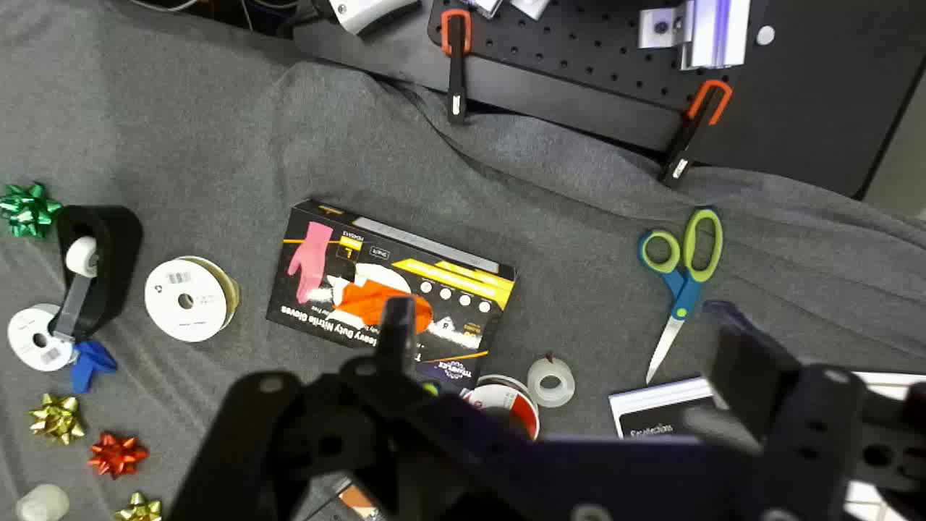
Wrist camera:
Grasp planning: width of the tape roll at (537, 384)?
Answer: roughly 5.4 cm
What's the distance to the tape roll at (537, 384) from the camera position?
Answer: It's roughly 61.5 cm from the lens.
